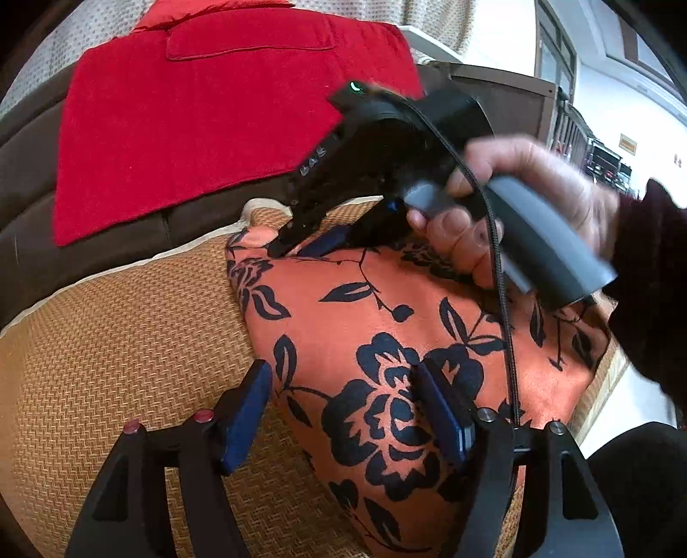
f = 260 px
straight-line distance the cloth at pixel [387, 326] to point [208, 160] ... 44.8 cm
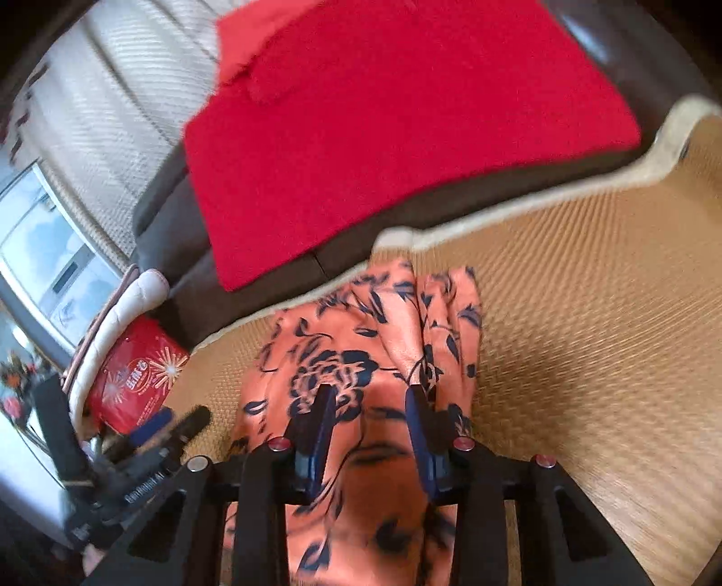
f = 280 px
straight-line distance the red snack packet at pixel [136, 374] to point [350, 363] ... 65.2 cm
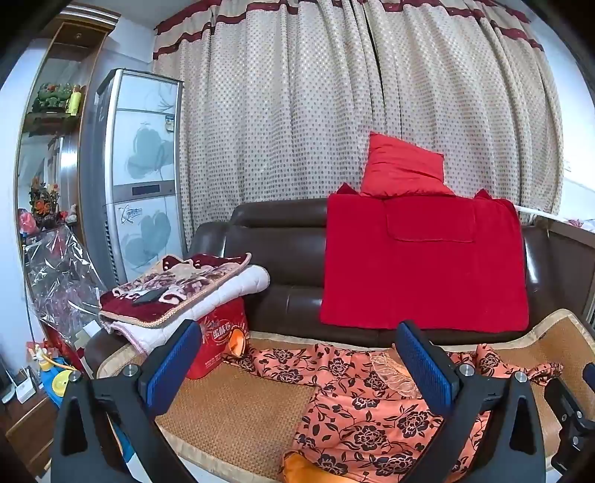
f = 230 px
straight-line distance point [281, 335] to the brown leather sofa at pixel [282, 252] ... 33.3 cm
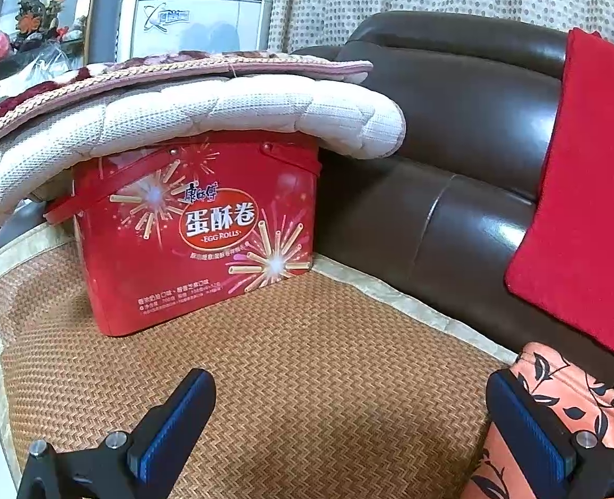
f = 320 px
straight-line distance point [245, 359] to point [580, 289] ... 41.3 cm
